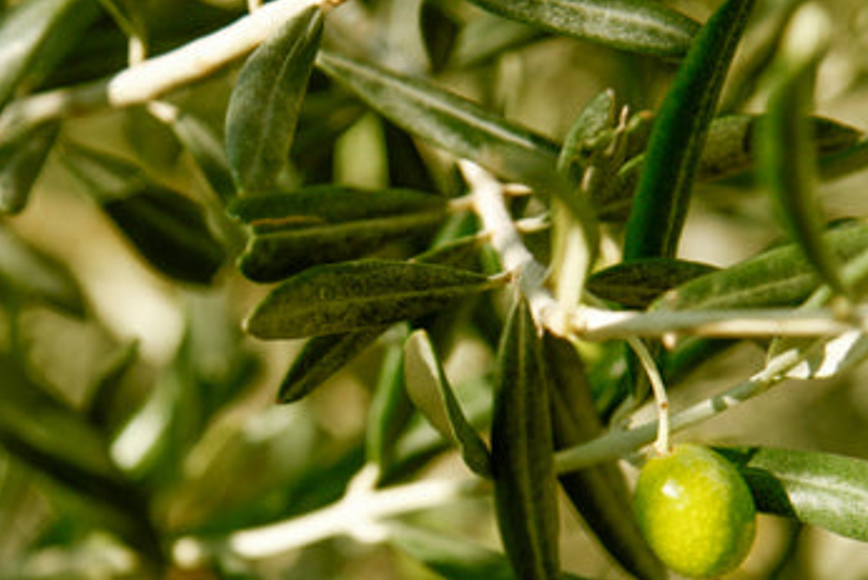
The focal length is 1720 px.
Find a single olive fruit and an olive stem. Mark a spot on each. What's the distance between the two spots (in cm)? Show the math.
Single olive fruit: pixel (696, 510), depth ≈ 24.6 cm
Olive stem: pixel (515, 249), depth ≈ 26.3 cm
Difference in the image plane ≈ 4.6 cm
Depth difference = 26.3 − 24.6 = 1.7 cm
Straight-line distance = √(difference in the image plane² + depth difference²) = √(4.6² + 1.7²) = 4.9 cm
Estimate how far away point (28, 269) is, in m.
0.358
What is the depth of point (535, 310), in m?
0.256
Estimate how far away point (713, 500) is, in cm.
24.6
